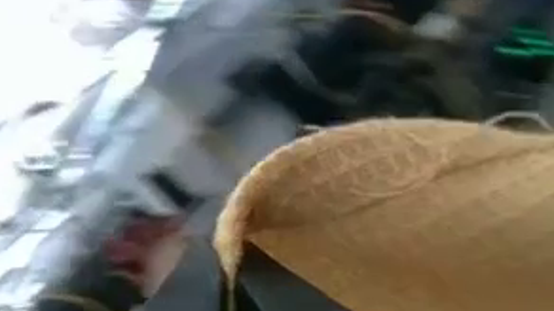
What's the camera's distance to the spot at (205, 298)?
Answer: The depth is 3.0 in.
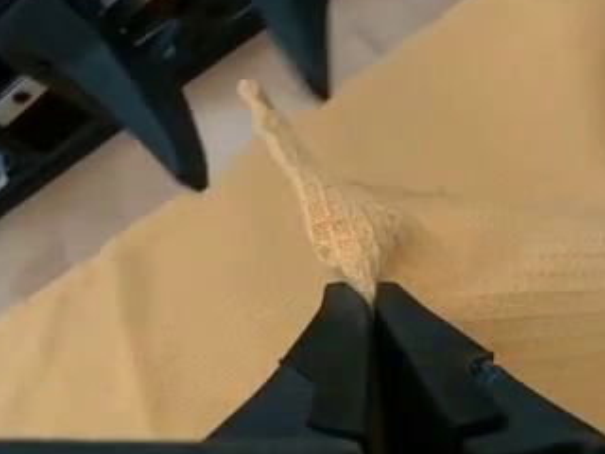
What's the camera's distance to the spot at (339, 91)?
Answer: The depth is 15.3 in.
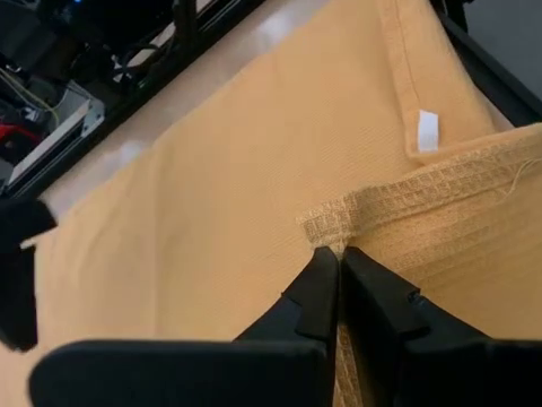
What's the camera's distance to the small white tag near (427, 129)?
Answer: The depth is 8.9 in.
